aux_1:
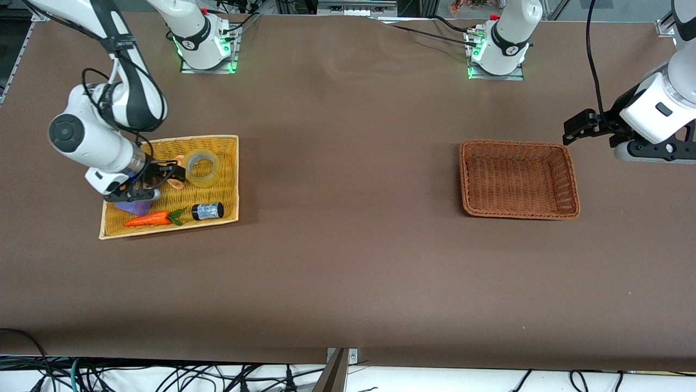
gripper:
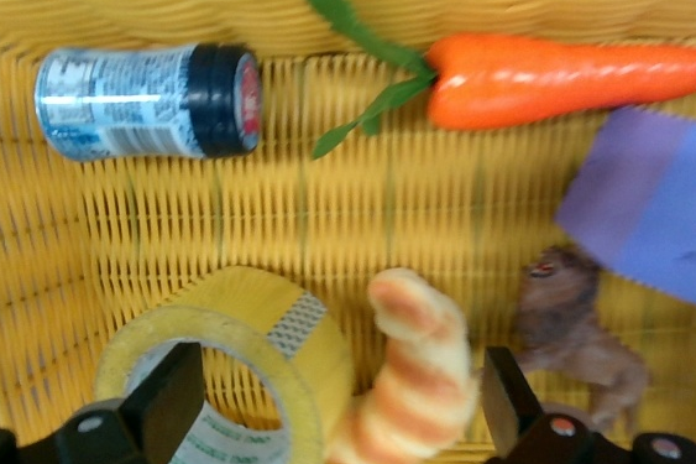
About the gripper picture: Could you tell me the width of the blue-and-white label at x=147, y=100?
Probably around 0.058 metres.
